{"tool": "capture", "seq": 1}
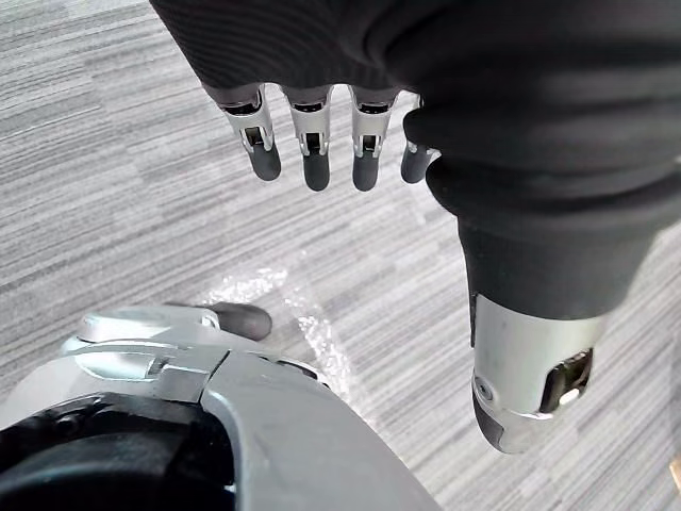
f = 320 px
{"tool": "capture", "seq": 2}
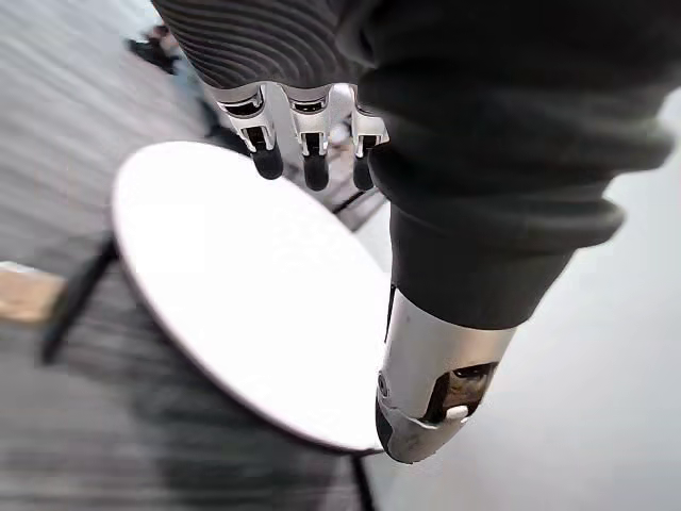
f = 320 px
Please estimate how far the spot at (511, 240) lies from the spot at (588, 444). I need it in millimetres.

Going straight from the spot at (511, 240) to the spot at (588, 444) covers 802 millimeters.

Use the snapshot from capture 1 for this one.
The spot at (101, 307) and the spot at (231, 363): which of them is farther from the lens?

Comparing how far the spot at (101, 307) and the spot at (231, 363) are from the camera, the farther is the spot at (101, 307).

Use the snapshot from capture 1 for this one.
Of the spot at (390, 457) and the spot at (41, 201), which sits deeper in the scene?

From the camera's viewpoint, the farther of the spot at (390, 457) and the spot at (41, 201) is the spot at (41, 201).

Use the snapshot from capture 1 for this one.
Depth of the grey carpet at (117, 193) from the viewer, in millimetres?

Along the camera's viewing axis, the grey carpet at (117, 193) is 517 millimeters out.

